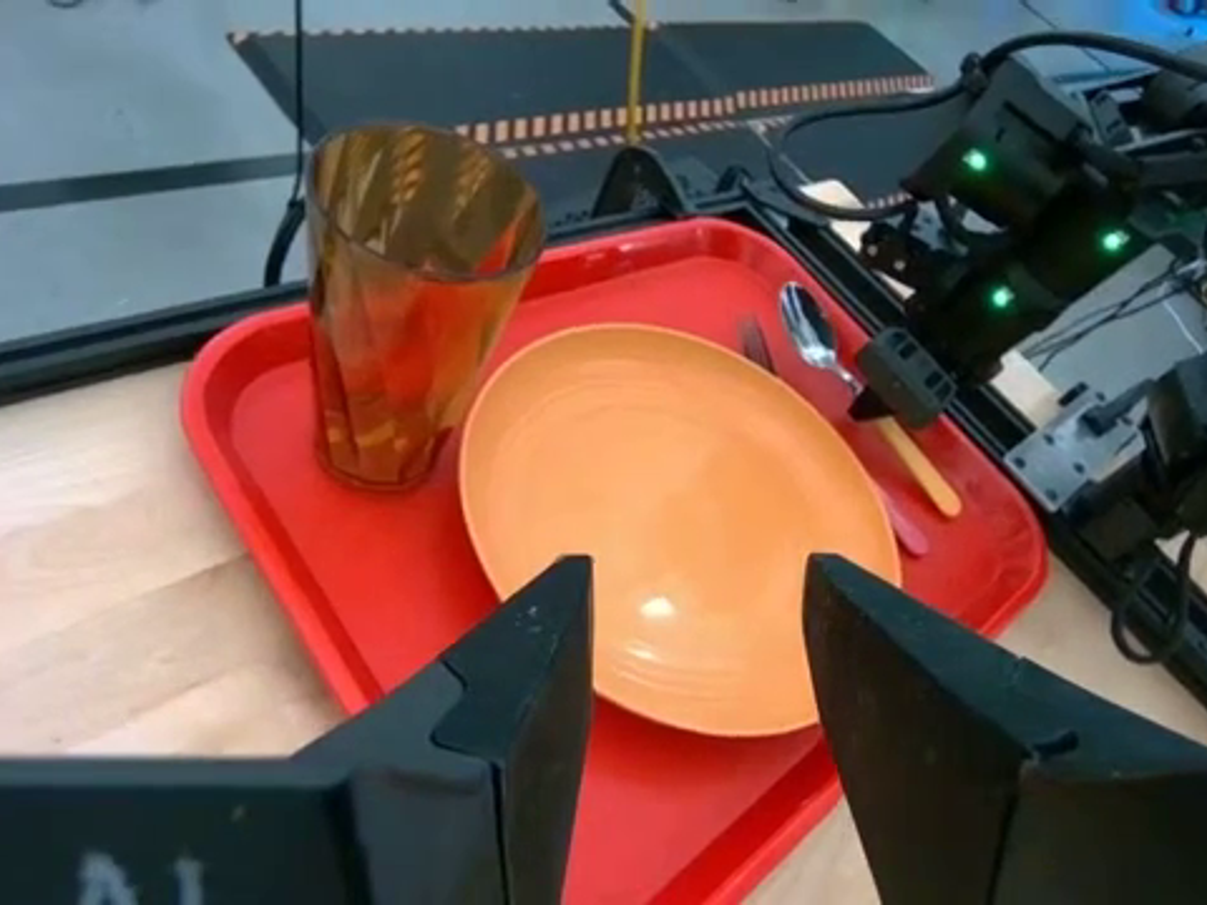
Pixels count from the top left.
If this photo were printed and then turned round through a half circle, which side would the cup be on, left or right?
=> right
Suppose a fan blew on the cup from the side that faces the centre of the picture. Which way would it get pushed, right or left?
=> left
